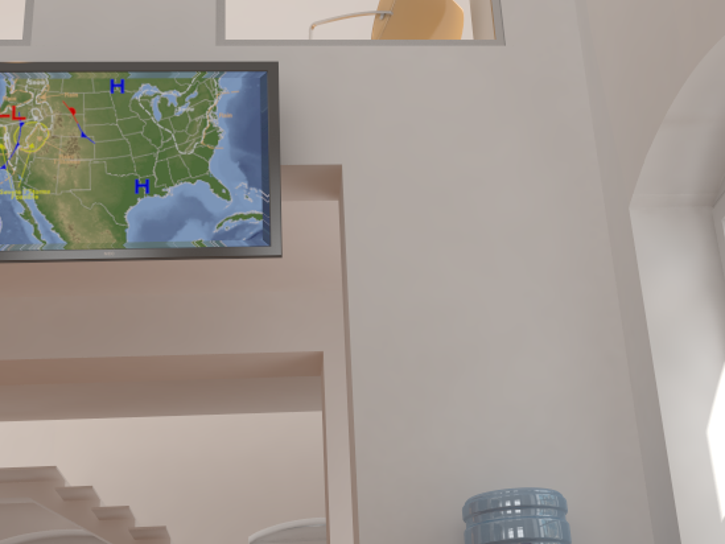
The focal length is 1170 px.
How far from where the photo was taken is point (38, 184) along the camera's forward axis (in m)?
4.72

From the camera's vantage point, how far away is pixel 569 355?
186 inches

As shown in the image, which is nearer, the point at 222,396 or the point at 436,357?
the point at 436,357

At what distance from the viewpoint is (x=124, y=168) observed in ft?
15.6

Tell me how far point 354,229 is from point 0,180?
1.43m

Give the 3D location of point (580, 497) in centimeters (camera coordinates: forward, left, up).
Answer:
(450, -84, -86)

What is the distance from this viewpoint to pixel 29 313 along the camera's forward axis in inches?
285

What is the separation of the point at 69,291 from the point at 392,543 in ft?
11.5

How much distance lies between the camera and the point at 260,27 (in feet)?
17.3

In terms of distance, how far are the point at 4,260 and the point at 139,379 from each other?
3022mm

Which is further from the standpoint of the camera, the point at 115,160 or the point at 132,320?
the point at 132,320

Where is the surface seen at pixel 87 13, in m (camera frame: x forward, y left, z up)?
(5.21, 1.22, 1.15)

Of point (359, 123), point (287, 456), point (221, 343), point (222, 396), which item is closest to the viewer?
point (359, 123)

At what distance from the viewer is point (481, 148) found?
507 cm

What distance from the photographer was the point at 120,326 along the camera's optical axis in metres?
7.23

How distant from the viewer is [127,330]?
23.7ft

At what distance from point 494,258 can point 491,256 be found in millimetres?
12

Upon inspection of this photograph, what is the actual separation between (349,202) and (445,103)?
25.8 inches

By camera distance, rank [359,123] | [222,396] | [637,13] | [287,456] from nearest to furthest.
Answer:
[637,13], [359,123], [222,396], [287,456]

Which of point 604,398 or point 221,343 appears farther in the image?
point 221,343

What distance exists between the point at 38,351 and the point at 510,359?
353cm

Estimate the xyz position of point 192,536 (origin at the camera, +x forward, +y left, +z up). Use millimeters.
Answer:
(10661, 1531, -2382)

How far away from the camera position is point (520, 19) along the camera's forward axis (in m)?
5.35
